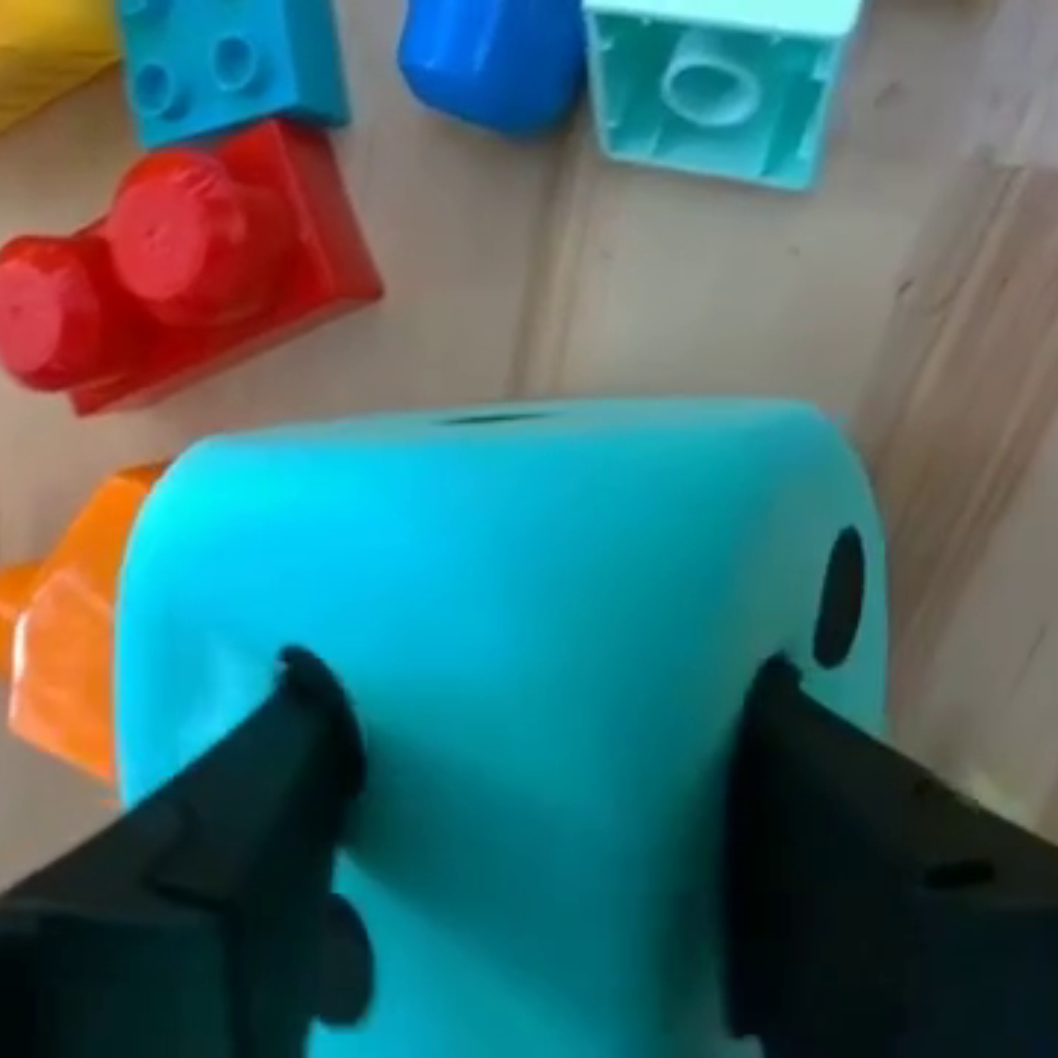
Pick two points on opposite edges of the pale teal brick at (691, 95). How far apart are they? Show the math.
True size ≈ 3.1 cm
Endpoints: (592, 95), (830, 95)
Size in the image = 830 - 592 = 238 px
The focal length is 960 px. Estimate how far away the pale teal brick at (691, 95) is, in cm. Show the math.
Depth = focal length · true size / size in the image = 960 · 3.1 / 238 = 12.5 cm
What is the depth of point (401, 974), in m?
0.095
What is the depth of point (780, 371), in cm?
15.1
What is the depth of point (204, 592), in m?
0.102
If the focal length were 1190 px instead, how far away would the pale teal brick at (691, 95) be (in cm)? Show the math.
Depth = focal length · true size / size in the image = 1190 · 3.1 / 238 = 15.5 cm
